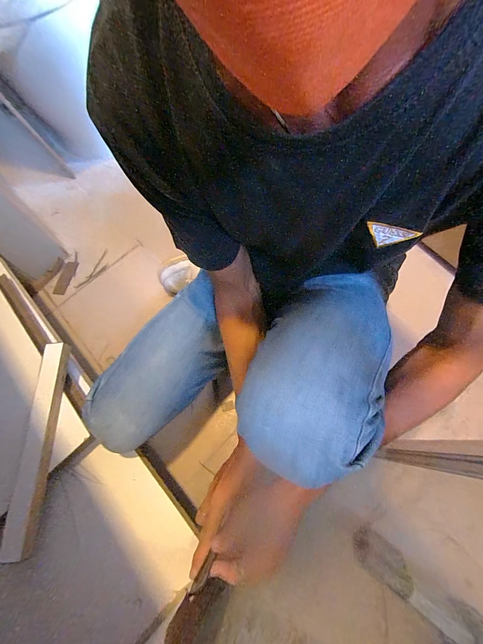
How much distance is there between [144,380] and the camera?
0.415m

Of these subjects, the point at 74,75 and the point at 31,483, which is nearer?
the point at 31,483

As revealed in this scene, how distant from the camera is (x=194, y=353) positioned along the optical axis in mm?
439

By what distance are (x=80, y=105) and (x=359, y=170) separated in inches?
52.53

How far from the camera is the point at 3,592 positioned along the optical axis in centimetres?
36.1

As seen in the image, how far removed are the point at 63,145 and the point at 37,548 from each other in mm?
1257

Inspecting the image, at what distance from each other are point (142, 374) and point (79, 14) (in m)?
1.548

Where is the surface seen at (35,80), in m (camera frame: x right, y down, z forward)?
(-0.723, -0.842, 0.977)

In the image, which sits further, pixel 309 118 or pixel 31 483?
pixel 31 483

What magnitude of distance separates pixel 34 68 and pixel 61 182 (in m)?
0.380

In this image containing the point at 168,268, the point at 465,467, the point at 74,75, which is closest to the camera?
the point at 465,467

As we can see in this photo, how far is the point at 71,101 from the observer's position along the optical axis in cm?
108.1

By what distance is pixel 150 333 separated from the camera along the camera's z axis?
0.445m

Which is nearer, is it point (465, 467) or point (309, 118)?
point (465, 467)

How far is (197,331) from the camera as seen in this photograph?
0.440 metres

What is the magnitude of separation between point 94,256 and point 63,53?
2.863 feet

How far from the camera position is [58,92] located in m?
1.047

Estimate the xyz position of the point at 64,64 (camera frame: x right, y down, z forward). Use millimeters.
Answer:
(-682, -986, 1071)

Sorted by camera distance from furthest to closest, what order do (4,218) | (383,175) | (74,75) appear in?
(74,75)
(4,218)
(383,175)

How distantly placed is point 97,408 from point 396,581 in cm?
55.1

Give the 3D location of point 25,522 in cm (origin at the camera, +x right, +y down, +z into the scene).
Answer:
(-31.3, 29.1, 39.6)

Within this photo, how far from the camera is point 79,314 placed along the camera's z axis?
0.786m

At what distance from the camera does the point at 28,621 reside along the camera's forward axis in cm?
36.7
